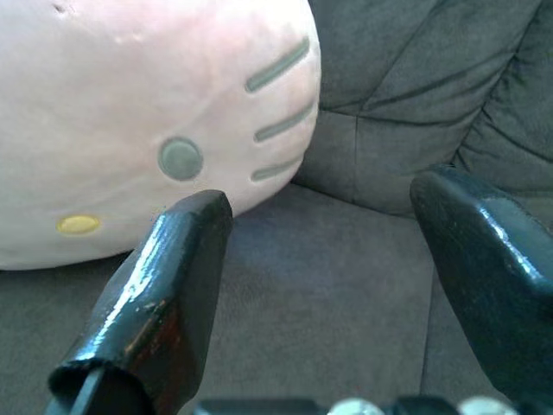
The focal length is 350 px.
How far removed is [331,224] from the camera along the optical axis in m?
0.467

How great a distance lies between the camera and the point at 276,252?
16.43 inches

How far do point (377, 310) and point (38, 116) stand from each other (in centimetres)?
35.3

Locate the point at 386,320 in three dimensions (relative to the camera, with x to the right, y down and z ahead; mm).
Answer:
(121, 131, 379)

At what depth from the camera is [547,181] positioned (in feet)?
1.356

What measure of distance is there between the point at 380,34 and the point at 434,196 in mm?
386

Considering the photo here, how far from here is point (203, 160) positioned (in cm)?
24.4

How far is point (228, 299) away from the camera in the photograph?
36.7 centimetres

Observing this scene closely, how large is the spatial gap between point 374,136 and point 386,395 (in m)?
0.303

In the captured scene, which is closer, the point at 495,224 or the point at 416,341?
the point at 495,224

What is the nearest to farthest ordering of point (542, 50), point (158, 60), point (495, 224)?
1. point (495, 224)
2. point (158, 60)
3. point (542, 50)

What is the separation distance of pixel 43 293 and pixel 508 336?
42.3cm

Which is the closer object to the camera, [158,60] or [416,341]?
[158,60]

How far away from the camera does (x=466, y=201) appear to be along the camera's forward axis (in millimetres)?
74

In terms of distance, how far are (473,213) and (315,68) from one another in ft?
0.684

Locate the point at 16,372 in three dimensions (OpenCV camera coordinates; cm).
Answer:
(-23.6, 15.7, 31.6)

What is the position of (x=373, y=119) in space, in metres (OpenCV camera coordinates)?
(0.127, -0.105, 0.454)

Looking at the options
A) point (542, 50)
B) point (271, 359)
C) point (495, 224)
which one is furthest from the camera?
point (542, 50)

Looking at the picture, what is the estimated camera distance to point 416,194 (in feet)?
0.324

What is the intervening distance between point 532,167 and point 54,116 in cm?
48.5

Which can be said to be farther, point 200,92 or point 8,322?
point 8,322

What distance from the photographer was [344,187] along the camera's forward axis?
495 mm

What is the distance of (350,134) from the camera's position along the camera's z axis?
1.529ft
